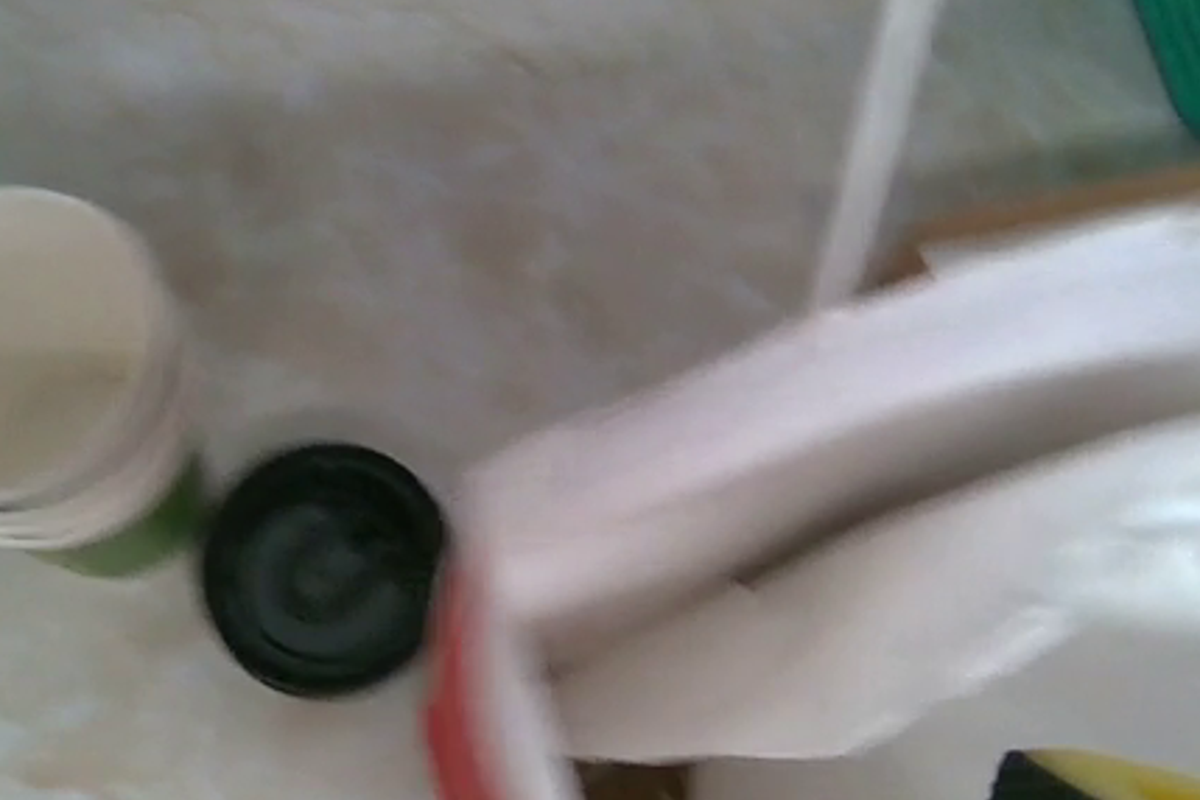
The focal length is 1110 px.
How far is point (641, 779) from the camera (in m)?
0.377
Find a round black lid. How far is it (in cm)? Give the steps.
Position in the image: (323, 569)
Edges: (288, 694), (347, 444)
Size in the image = √((347 − 288)² + (694 − 444)²) = 257 px
Real size ≈ 9.1 cm
Depth = focal length × real size ÷ size in the image = 1110 × 9.1 ÷ 257 = 39.3 cm
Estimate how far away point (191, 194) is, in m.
0.478
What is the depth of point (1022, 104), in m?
0.513
